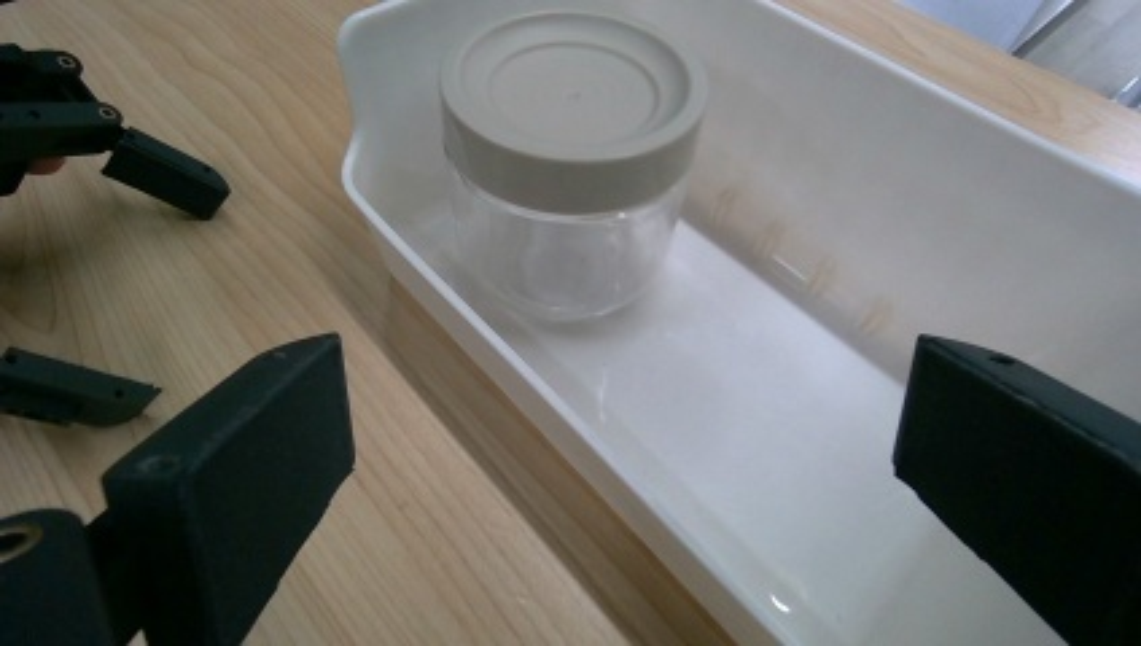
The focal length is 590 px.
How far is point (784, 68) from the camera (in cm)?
20.6
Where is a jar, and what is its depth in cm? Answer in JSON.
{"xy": [571, 92], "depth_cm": 17.7}
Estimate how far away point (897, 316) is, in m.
0.216
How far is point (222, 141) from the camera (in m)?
0.283
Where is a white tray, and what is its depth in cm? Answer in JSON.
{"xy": [892, 222], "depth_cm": 20.3}
